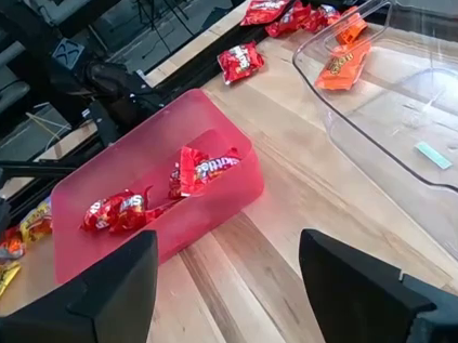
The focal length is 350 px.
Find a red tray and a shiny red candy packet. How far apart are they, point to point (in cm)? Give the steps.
Red tray: pixel (134, 163), depth ≈ 51.9 cm
Shiny red candy packet: pixel (240, 60), depth ≈ 57.2 cm
Gap in the image plane ≈ 23.7 cm
Depth gap = 57.2 - 51.9 = 5.3 cm
Distance = √(gap in the image plane² + depth gap²) = √(23.7² + 5.3²) = 24.3 cm
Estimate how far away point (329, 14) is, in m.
0.521
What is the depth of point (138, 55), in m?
3.234
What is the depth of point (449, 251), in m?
0.276
